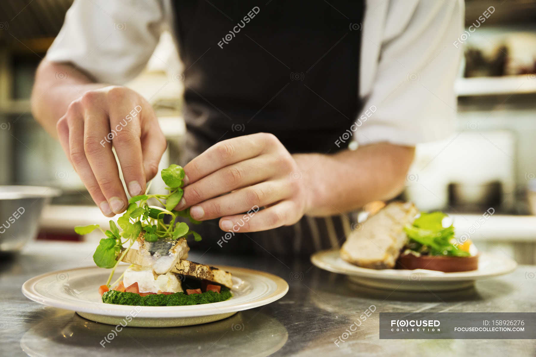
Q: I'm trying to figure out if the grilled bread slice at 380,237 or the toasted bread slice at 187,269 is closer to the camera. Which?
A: The toasted bread slice
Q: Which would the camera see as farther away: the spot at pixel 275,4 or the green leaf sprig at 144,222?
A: The spot at pixel 275,4
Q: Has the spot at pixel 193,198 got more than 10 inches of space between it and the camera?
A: Yes
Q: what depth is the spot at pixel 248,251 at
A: Approx. 39.9 inches
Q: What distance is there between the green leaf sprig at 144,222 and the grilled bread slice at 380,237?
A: Approx. 12.7 inches
